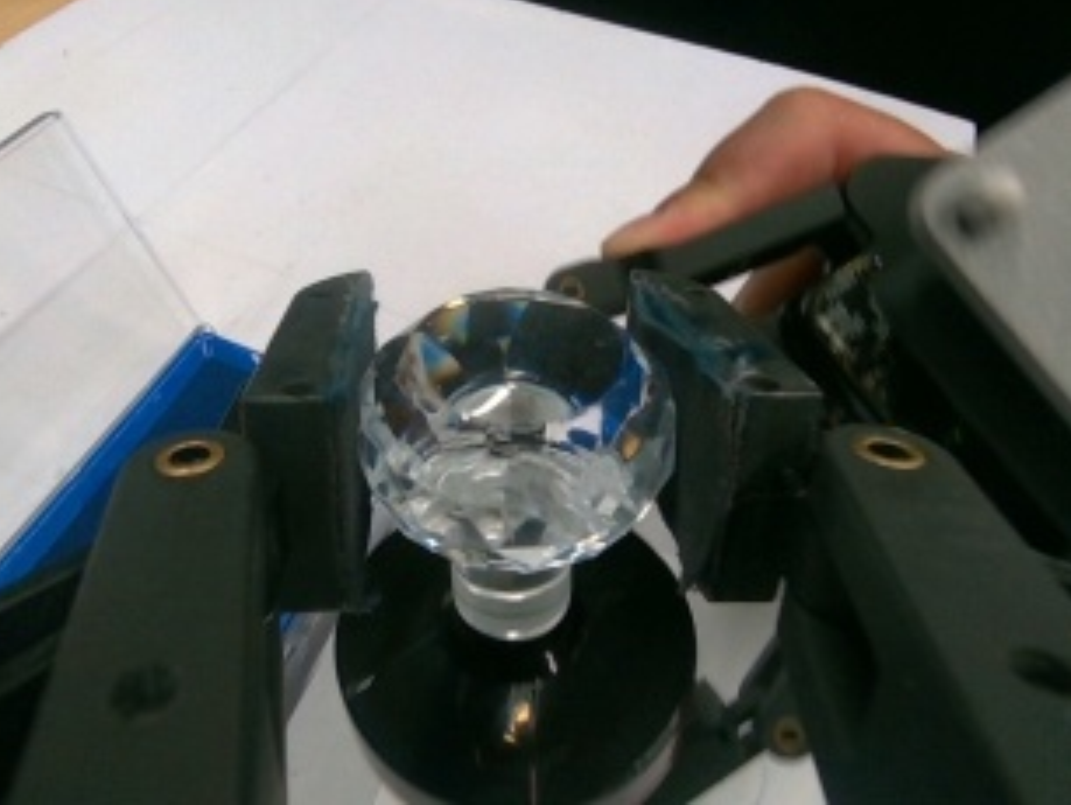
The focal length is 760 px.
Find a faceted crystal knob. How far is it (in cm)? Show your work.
Position in the image: (474, 425)
Opposite edges: (430, 315), (600, 547)
Size in the image = √((600 − 430)² + (547 − 315)²) = 288 px
Physical size ≈ 3.6 cm
Depth = focal length × physical size ÷ size in the image = 760 × 3.6 ÷ 288 = 9.5 cm
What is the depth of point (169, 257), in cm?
31.4
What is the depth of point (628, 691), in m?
0.13
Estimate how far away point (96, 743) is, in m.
0.05
